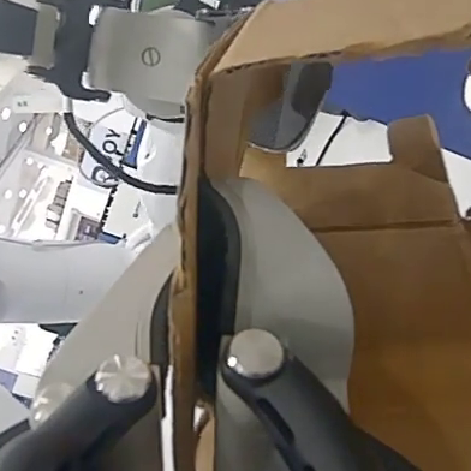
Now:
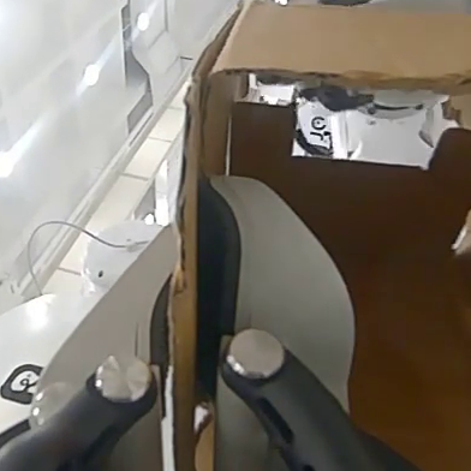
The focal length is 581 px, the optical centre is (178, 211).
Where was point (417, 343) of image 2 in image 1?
moved
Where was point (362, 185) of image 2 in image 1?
moved
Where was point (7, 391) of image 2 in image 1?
out of view
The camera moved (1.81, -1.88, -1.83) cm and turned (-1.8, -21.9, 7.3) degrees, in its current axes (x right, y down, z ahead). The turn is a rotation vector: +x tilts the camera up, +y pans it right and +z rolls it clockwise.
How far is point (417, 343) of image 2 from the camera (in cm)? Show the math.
In image 1: it moved, so can't triangulate
Depth ≈ 16.8 cm
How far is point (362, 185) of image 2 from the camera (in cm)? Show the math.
In image 1: it moved, so can't triangulate
Depth ≈ 18.1 cm
